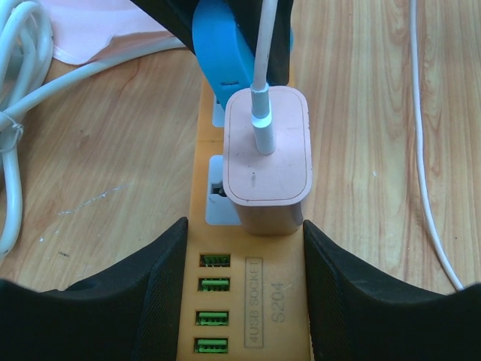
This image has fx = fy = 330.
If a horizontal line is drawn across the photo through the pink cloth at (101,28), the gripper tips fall below it.
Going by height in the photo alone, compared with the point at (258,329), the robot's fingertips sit higher.
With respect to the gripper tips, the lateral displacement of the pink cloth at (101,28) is 112 millimeters left.
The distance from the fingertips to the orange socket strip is 48 millimeters.
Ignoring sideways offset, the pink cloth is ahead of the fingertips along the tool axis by 157 millimeters.
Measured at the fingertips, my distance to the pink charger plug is 56 millimeters.
